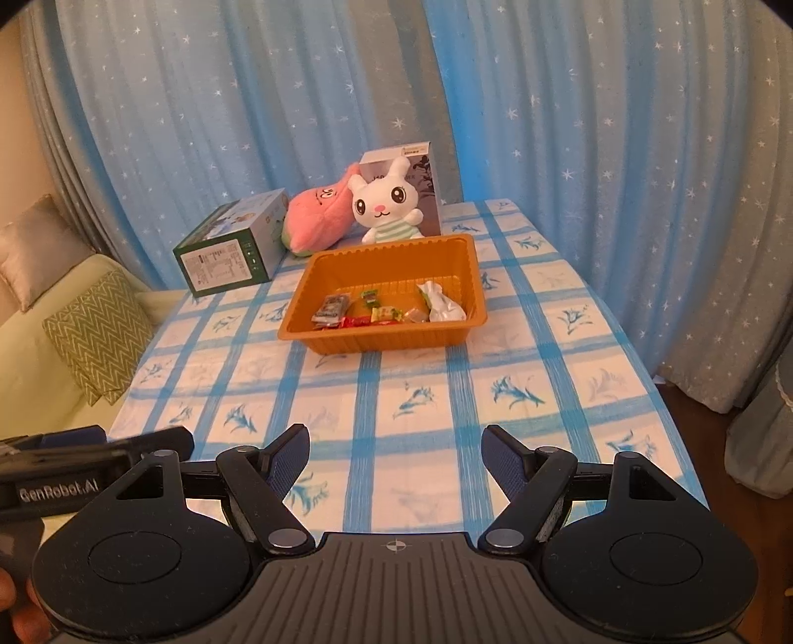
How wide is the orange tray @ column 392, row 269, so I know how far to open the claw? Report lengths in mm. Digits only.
271
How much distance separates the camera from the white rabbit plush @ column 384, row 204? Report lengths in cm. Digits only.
61
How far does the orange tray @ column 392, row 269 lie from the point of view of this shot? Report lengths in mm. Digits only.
608
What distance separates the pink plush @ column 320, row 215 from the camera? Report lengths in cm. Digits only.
71
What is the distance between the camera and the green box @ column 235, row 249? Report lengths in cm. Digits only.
68
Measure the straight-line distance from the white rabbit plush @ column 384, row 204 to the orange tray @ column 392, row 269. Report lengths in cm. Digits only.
12
